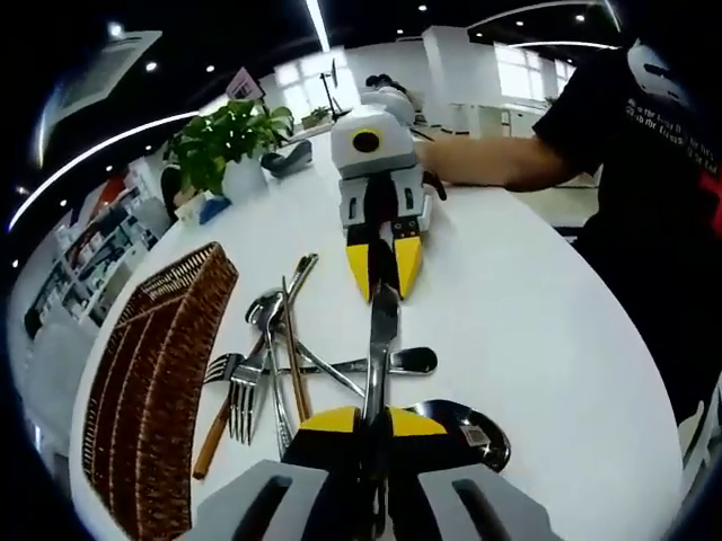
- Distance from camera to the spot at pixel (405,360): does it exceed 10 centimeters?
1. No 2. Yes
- 2
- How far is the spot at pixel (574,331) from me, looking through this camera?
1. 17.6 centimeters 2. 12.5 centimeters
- 2
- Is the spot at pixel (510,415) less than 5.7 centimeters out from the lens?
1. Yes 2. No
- 2
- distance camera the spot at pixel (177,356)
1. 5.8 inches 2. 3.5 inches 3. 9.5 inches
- 1
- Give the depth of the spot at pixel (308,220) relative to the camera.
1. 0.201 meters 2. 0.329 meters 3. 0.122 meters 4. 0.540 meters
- 2
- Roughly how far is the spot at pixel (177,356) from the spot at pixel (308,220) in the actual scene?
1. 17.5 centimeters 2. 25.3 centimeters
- 2
